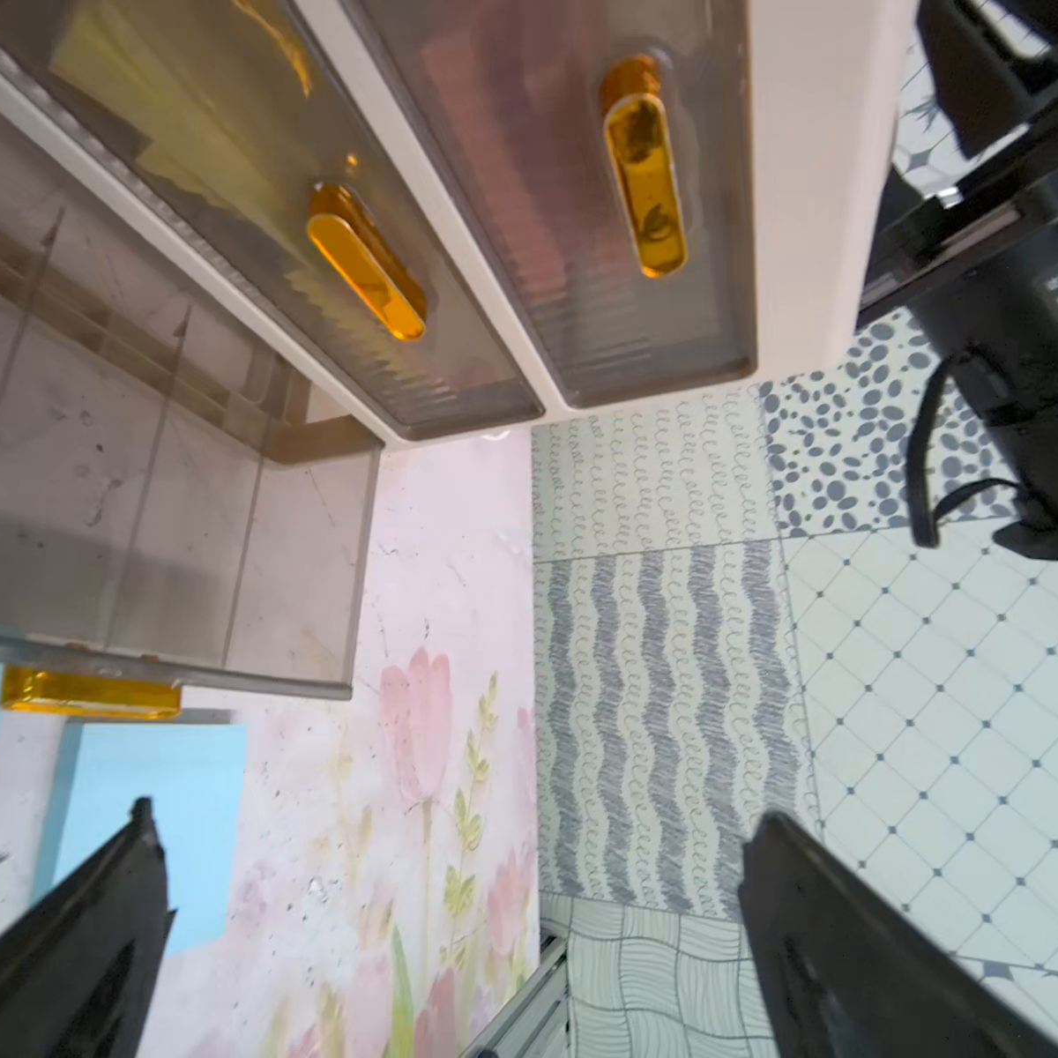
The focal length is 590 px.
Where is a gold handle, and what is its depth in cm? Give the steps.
Pixel: (342, 233)
Edge pixels: (314, 193), (419, 338)
Size in the image = sqrt((419 - 314)^2 + (338 - 193)^2) = 179 px
True size: about 5.1 cm
Depth = focal length * true size / size in the image = 590 * 5.1 / 179 = 16.8 cm
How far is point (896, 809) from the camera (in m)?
0.543
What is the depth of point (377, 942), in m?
0.351
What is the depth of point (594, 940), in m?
0.629
